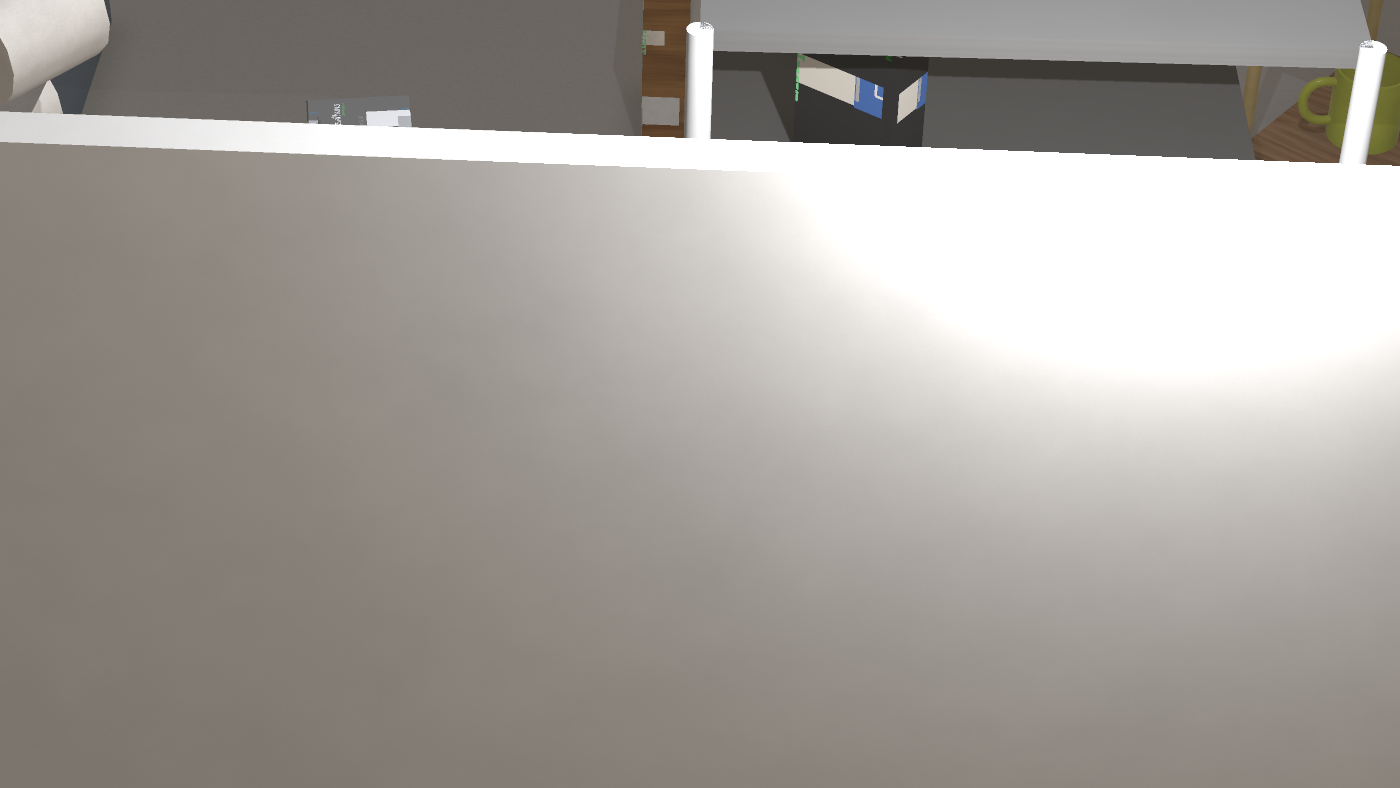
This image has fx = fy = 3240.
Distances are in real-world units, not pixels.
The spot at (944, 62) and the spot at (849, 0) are 0.36m apart.
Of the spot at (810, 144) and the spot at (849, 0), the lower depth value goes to the spot at (810, 144).
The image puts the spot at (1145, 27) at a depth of 1.51m.
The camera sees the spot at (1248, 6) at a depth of 1.52m.
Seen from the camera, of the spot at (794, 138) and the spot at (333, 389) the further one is the spot at (794, 138).
